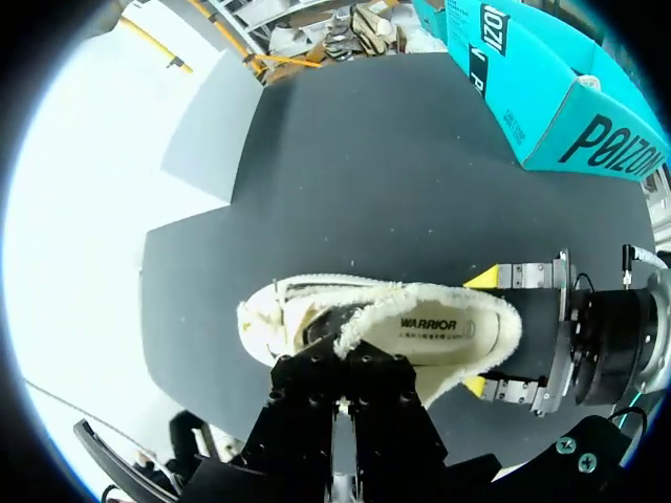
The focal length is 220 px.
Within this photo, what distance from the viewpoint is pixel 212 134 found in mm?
255

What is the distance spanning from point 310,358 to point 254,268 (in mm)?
216

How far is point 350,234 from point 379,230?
0.103 ft

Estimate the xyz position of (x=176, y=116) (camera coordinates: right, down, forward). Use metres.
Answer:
(-0.228, -0.194, 0.193)

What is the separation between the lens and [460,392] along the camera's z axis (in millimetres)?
178

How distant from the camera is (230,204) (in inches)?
12.19

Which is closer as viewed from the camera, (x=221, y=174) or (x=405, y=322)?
(x=405, y=322)

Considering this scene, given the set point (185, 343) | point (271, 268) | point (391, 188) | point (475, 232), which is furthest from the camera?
point (185, 343)

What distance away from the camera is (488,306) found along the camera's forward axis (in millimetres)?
152

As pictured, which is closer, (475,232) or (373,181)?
(475,232)

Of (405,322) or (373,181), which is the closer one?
(405,322)

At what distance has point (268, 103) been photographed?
0.334 m

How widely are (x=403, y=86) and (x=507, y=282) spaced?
0.304m

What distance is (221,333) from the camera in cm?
27.9

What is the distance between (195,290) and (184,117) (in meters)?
0.270

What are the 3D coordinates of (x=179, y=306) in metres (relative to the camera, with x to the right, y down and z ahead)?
(-0.297, 0.090, 0.320)

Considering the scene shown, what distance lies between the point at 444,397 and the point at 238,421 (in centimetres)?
30.2

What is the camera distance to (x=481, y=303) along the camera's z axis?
15.2 cm

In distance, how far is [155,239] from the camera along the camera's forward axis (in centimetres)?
38.4

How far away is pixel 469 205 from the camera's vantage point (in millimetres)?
207

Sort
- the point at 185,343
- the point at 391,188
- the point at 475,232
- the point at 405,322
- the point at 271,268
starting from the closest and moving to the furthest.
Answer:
1. the point at 405,322
2. the point at 475,232
3. the point at 391,188
4. the point at 271,268
5. the point at 185,343

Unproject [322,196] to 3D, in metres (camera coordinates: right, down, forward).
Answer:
(-0.024, -0.074, 0.262)

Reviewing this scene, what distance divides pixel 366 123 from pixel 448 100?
0.128 metres
